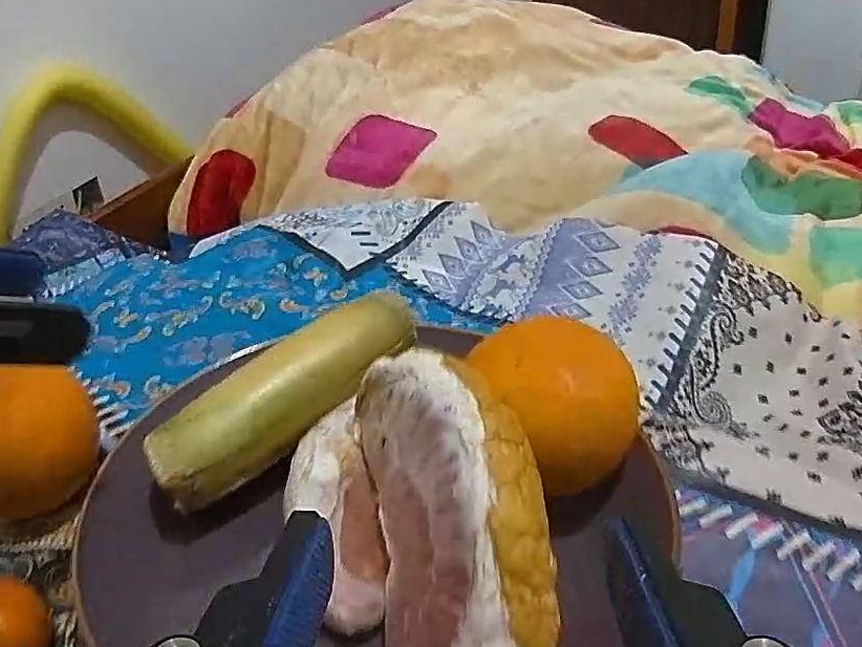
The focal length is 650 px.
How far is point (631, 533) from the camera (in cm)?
10.7
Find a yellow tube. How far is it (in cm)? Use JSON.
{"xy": [61, 82], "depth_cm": 99.1}
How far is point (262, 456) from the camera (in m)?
0.209
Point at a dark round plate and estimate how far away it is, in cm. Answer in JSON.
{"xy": [148, 565], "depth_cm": 18.7}
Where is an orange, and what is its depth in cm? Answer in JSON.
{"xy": [567, 381], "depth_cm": 19.6}
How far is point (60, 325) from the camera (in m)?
0.163
